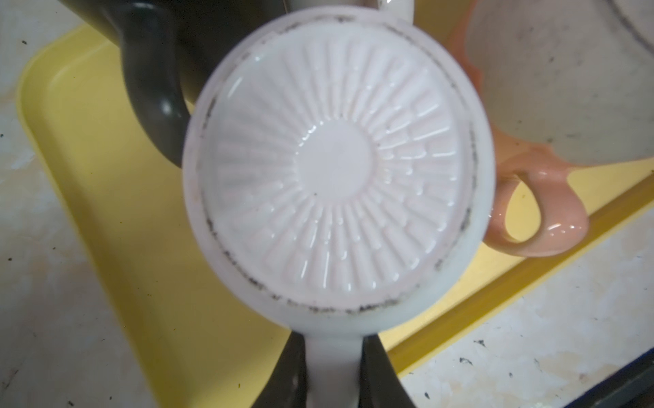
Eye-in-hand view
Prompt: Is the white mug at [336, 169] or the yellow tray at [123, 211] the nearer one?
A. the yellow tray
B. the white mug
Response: B. the white mug

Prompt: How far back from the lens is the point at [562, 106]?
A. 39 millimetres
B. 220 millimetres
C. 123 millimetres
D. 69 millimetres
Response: D. 69 millimetres

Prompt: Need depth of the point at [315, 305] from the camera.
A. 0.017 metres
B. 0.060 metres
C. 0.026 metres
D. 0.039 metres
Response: B. 0.060 metres

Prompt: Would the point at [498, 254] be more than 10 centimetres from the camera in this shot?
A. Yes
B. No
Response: A. Yes

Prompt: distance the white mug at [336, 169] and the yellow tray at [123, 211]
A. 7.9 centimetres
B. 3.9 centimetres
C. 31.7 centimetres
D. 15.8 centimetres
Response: D. 15.8 centimetres

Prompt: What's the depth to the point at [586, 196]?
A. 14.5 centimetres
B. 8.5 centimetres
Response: A. 14.5 centimetres

